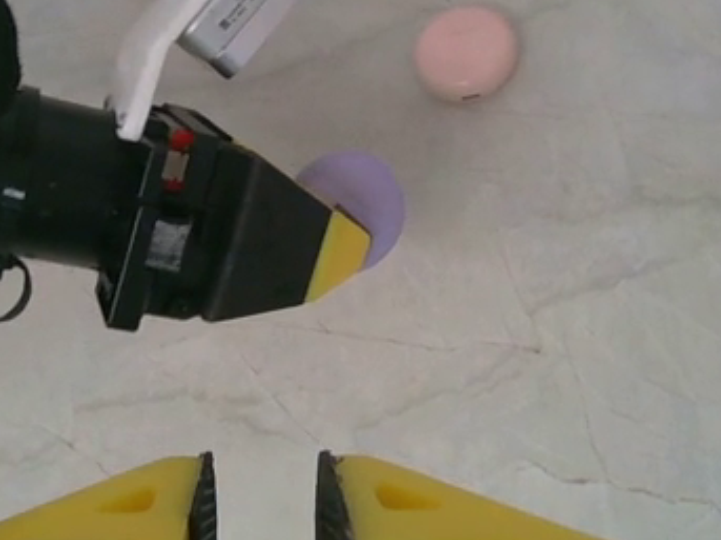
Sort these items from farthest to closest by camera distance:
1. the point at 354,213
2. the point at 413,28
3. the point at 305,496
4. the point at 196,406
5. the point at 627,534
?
the point at 413,28 → the point at 196,406 → the point at 305,496 → the point at 627,534 → the point at 354,213

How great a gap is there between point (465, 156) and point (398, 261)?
0.200 ft

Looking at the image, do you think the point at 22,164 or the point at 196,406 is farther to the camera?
the point at 196,406

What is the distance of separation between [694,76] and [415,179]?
133 millimetres

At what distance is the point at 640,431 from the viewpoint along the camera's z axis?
0.351m

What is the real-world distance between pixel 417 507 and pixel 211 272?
0.663ft

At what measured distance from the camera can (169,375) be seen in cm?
41.7

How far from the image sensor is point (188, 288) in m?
0.275

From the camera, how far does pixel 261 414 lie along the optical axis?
397 millimetres

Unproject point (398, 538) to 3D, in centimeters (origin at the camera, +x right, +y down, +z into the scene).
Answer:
(0.3, 2.2, 7.3)

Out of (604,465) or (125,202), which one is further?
(604,465)

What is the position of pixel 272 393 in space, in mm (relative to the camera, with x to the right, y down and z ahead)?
(-43, 59, 399)

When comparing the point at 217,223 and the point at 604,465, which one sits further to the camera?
the point at 604,465

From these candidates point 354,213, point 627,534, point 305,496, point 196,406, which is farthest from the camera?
point 196,406

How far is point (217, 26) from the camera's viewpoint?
25.1cm

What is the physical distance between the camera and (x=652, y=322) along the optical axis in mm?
362

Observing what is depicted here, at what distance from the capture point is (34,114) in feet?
0.802

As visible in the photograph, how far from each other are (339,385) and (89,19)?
0.297 meters

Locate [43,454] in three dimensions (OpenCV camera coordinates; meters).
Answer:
(-0.165, 0.097, 0.423)

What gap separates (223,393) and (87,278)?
0.363ft

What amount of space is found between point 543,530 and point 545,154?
0.337 m

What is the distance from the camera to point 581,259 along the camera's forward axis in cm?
37.7

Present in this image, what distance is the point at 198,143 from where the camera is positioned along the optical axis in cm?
25.8
